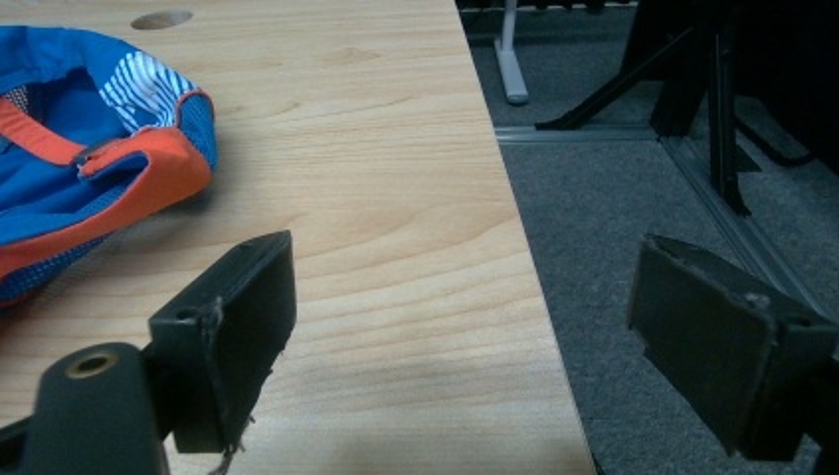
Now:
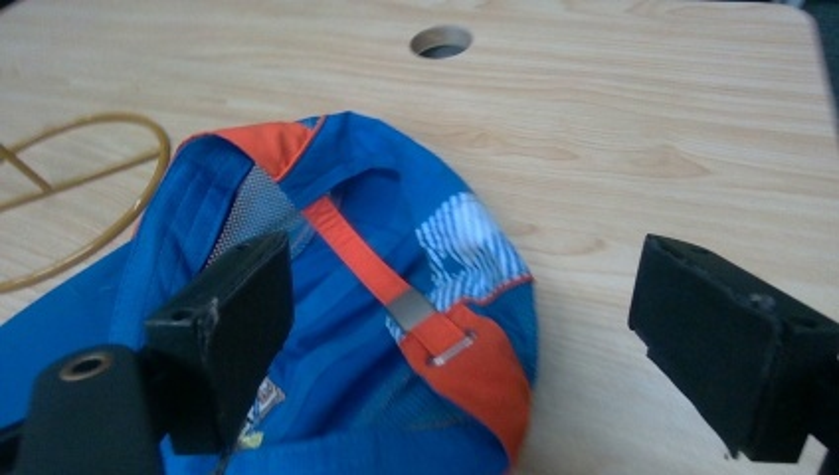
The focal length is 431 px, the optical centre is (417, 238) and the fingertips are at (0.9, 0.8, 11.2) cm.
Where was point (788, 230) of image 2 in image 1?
[434, 73]
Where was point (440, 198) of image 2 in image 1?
[117, 59]
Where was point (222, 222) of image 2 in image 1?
out of view
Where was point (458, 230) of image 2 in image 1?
[134, 75]
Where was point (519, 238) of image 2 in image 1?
[228, 115]
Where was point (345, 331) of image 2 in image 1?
[37, 197]
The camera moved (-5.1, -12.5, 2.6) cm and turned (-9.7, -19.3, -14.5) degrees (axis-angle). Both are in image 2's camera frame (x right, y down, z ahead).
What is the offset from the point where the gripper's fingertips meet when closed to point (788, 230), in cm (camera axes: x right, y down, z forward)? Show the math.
Same point in image 1: (434, 73)
Lens distortion: small
With the camera's turn undone = (434, 73) rotated by (9.7, 19.3, 14.5) degrees = (656, -7)
Shift in y = -7 − 230 = -237 px
Pixels from centre = -7 − 238 = -245 px
Depth = (focal length × move down − pixels from centre × move ahead) ÷ shift = (431 × (-12.5) − (-245) × 2.6) ÷ (-237) = (-5387.5 − (-637)) ÷ (-237) = -4750.5 ÷ (-237) = 20.0 cm
Right of the camera ≈ 17.4 cm
Down from the camera ≈ -0.4 cm
Offset = (right, down, depth) − fingertips = (17.4, -0.4, 20.0) − (0.9, 0.8, 11.2) = (16.5, -1.2, 8.8) cm
Is that point where the fingertips would close? no
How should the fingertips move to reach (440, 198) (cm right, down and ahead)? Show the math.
Same point in image 1: (117, 59)
Lens distortion: small
With the camera's turn undone = (117, 59) rotated by (9.7, 19.3, 14.5) degrees = (336, -51)
Shift in y = -51 − 198 = -249 px
Pixels from centre = -51 − 238 = -289 px
Depth = (focal length × move down − pixels from centre × move ahead) ÷ shift = (431 × (-12.5) − (-289) × 2.6) ÷ (-249) = (-5387.5 − (-751.4)) ÷ (-249) = -4636.1 ÷ (-249) = 18.6 cm
Right of the camera = (x − centre x) × depth ÷ focal length = (440 − 417) × 18.6 ÷ 431 = 1.0 cm
Down from the camera = (y − centre y) × depth ÷ focal length = (198 − 238) × 18.6 ÷ 431 = -1.7 cm
Offset = (right, down, depth) − fingertips = (1.0, -1.7, 18.6) − (0.9, 0.8, 11.2) = (0.1, -2.5, 7.4) cm
Is that point where the fingertips would close? no
